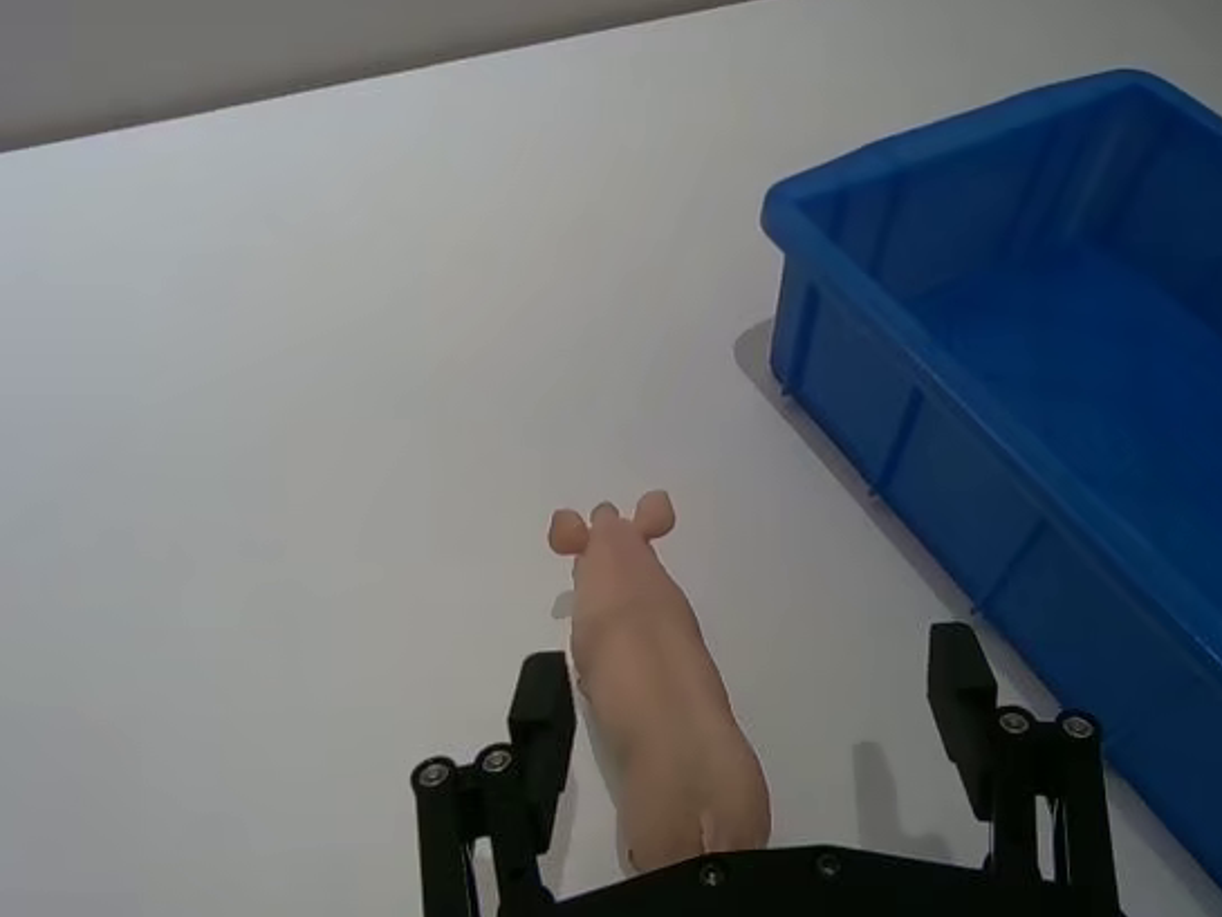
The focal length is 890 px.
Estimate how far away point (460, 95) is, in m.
0.39
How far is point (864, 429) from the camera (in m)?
0.27
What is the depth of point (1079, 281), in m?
0.35
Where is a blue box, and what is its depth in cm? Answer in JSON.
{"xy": [1117, 355], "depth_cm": 32.2}
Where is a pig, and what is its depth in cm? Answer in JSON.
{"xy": [689, 799], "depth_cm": 17.4}
